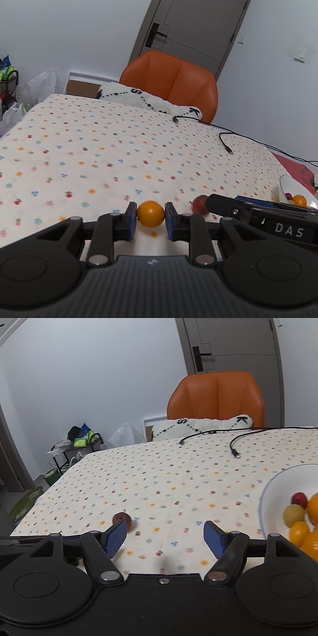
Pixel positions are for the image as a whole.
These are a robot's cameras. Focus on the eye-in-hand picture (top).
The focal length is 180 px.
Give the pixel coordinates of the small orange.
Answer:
[150,213]

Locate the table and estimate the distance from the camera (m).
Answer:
(94, 156), 0.233 m

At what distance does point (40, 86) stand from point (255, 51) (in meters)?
1.752

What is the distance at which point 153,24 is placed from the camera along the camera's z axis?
1231 millimetres

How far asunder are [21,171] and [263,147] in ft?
2.293

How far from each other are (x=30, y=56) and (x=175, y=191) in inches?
67.00

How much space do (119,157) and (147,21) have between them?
58.71 inches

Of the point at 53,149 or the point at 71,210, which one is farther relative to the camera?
the point at 53,149

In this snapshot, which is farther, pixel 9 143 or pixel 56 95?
pixel 56 95

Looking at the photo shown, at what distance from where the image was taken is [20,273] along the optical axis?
0.127 ft

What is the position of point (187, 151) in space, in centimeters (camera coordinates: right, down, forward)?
(5.3, -1.5, 33.9)

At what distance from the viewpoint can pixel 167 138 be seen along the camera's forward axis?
0.356 meters

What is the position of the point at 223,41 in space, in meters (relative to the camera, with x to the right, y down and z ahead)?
(0.638, -1.148, 1.427)

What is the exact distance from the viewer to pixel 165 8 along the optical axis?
114.9cm

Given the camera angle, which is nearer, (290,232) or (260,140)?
(290,232)

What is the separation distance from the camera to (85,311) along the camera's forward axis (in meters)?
0.033

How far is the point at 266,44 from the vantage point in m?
1.068

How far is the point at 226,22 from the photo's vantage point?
4.264 ft

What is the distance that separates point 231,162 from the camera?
0.378m
